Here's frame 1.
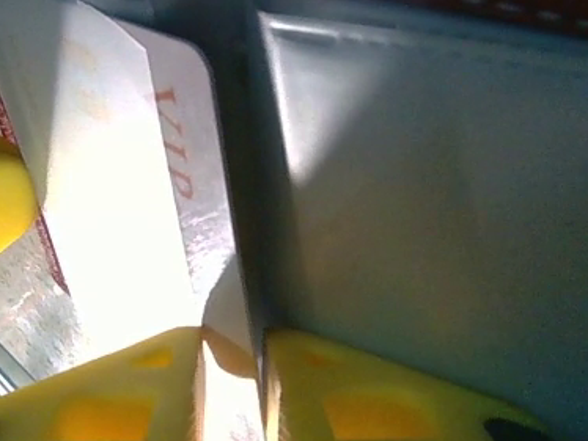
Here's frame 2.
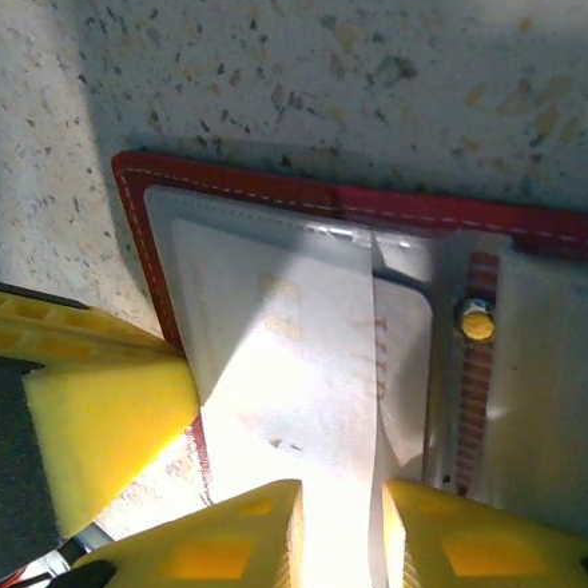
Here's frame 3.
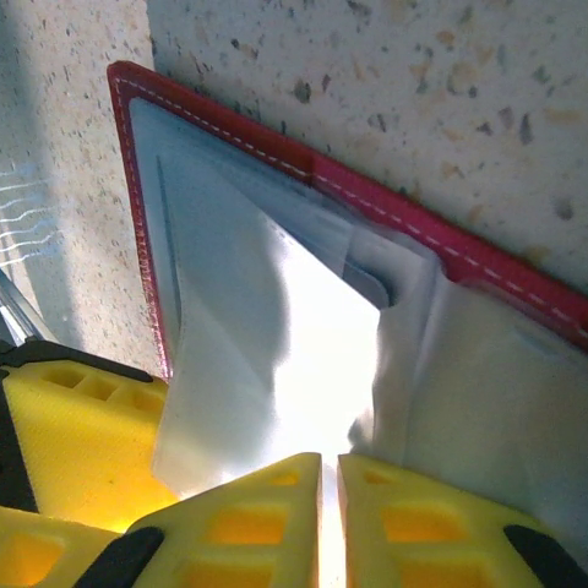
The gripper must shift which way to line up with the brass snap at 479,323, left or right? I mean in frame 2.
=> Right.
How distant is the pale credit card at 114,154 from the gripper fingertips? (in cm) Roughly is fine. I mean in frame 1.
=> About 4 centimeters.
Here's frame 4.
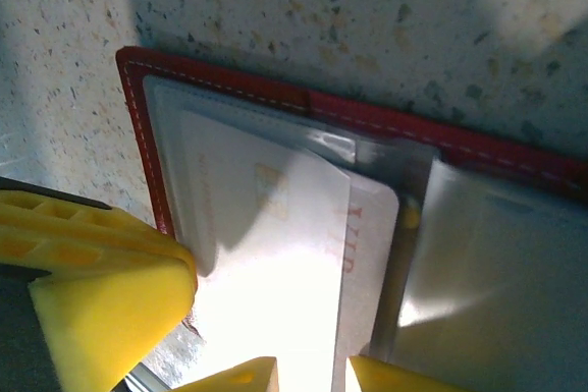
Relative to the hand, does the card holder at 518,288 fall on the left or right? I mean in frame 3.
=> Right.
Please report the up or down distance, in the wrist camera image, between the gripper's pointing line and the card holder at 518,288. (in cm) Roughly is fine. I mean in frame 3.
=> Up 5 centimeters.
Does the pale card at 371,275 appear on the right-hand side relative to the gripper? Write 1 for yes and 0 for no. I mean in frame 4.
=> 1
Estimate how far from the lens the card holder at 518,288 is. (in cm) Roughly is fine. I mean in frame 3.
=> About 6 centimeters.
